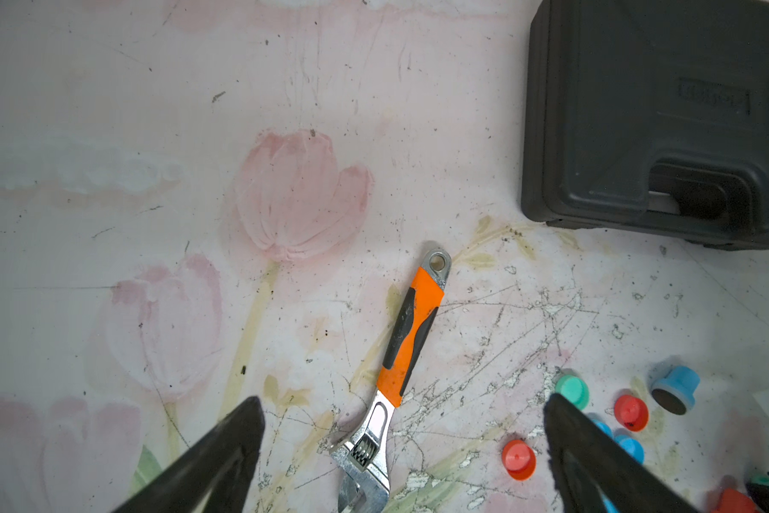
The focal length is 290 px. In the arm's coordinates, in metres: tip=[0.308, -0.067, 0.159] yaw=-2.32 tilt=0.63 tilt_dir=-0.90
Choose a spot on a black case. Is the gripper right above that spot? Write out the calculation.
Black case: pixel (673, 91)
Going straight down, the gripper lands at: (385, 344)
Error right in the picture ≈ 0.209 m
Error up in the picture ≈ 0.175 m
Picture right, in the arm's axes = (cos(yaw), sin(yaw)) = (cos(-2.32), sin(-2.32)) = (-0.681, -0.732)
Picture up, in the arm's axes = (-sin(yaw), cos(yaw)) = (0.732, -0.681)
Move = error right · picture right + error up · picture up = 0.209 · (-0.681, -0.732) + 0.175 · (0.732, -0.681) = (-0.014, -0.272) m
Target = tip + move = (0.308, -0.067) + (-0.014, -0.272) = (0.294, -0.339) m
Distance to move = √((-0.014)² + (-0.272)²) = 0.272 m
Lined up (within 0.02 m)? 0.272 ≥ 0.02, so no
